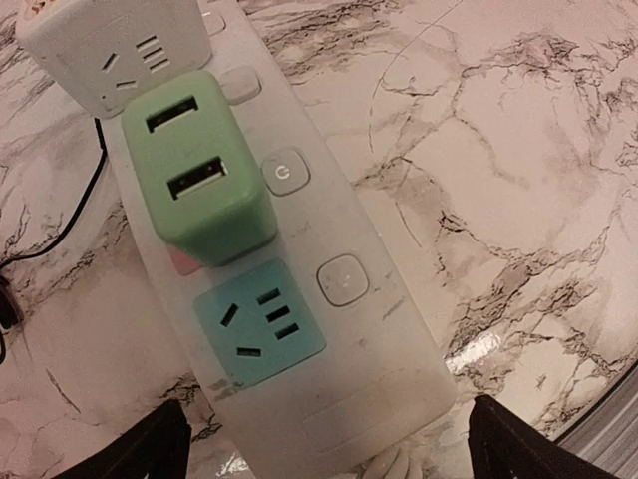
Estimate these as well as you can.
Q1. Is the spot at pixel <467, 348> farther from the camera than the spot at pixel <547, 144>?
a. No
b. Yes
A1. a.

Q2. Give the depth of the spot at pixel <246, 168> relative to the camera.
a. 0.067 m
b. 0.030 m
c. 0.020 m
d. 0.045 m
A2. a.

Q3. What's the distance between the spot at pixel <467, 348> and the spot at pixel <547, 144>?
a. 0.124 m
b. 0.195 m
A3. a.

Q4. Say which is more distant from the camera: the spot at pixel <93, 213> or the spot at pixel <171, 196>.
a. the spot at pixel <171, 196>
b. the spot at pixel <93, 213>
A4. b.

